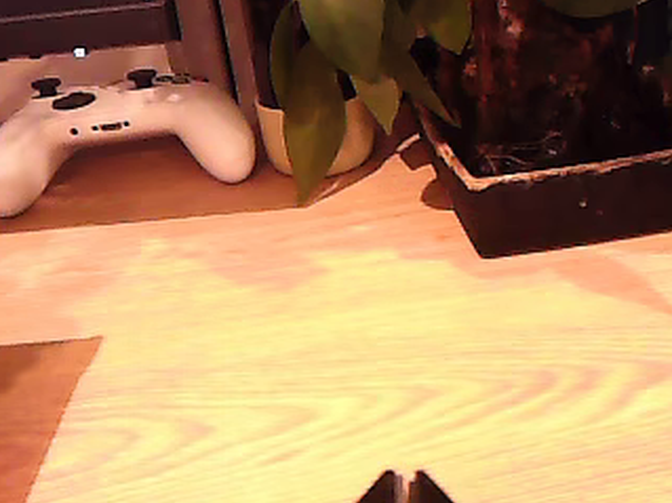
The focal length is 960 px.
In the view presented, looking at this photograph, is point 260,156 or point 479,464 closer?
point 479,464

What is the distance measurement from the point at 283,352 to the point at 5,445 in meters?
0.114

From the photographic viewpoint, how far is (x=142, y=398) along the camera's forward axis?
391mm

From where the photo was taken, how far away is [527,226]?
0.444m

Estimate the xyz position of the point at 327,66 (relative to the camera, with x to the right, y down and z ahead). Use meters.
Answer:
(-0.004, -0.096, 0.499)

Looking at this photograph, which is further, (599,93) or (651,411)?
(599,93)

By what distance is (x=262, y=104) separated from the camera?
0.561m

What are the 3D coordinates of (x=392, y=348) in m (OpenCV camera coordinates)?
(0.024, 0.041, 0.399)

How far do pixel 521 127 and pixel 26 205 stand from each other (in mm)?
284

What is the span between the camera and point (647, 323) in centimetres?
39.1

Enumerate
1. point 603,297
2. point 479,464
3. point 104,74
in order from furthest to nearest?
point 104,74
point 603,297
point 479,464

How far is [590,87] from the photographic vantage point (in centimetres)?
49.6

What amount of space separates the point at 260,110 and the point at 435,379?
241mm

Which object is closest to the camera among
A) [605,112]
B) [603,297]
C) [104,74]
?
[603,297]

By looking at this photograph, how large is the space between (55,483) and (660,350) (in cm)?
23.6

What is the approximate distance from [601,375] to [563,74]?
0.188 meters

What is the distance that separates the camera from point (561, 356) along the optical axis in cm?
37.8

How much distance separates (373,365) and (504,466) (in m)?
0.081

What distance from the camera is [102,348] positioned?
1.408 feet

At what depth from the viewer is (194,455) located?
35.5cm

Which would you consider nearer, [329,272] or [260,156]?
[329,272]

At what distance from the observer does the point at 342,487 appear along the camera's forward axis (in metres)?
0.329

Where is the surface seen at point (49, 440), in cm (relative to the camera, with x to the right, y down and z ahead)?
(-11.1, 7.4, 37.6)
